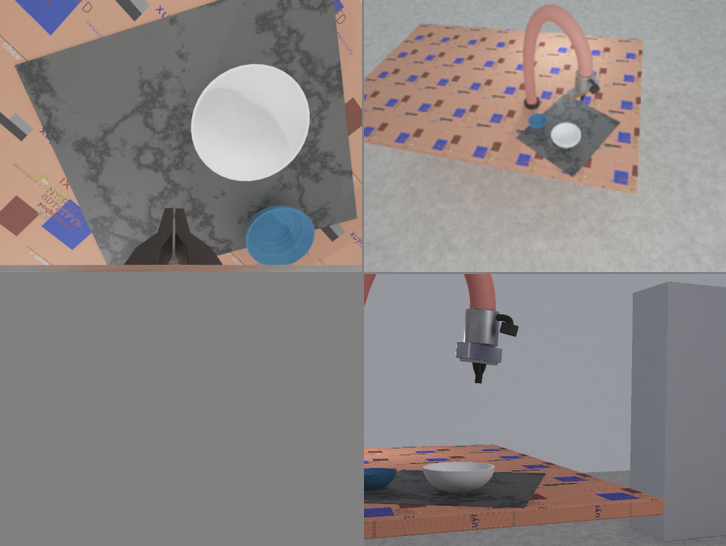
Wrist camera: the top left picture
the spot at pixel 164,15 distance from the bowl at 250,122 (millimeters): 175
measured depth of the bowl at 250,122 (millimeters): 315
3D distance between the spot at pixel 325,29 and the spot at pixel 164,134 (millimeters): 244
the spot at pixel 325,29 observed depth (millimeters): 291
camera-to-spot at pixel 295,8 distance (millimeters): 284
the spot at pixel 295,8 distance from the spot at pixel 195,119 (millimeters): 182
